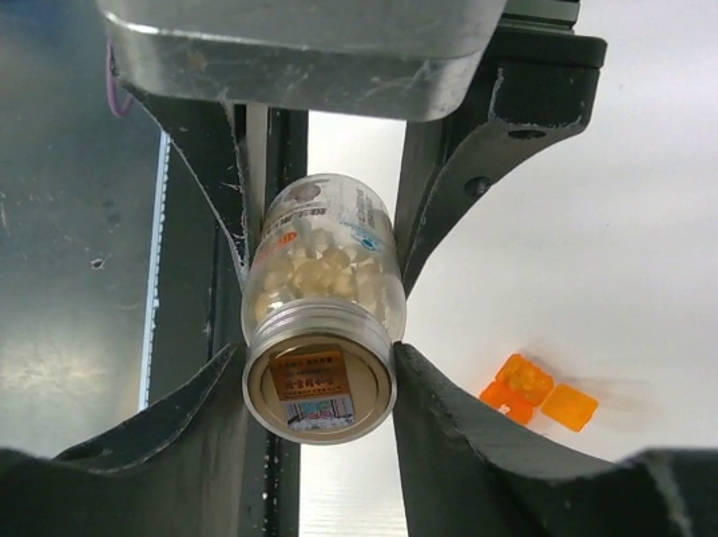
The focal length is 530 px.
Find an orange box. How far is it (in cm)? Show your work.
Pixel: (567, 405)
Edge pixels: (548, 396), (590, 417)
Size in the image = √((590 - 548)² + (417 - 396)²) = 47 px
Actual size ≈ 3.5 cm
Distance from the camera = focal length × actual size / size in the image = 530 × 3.5 / 47 = 39.5 cm
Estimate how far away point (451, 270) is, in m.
0.463
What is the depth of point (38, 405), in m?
0.511
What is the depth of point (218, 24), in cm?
5.1
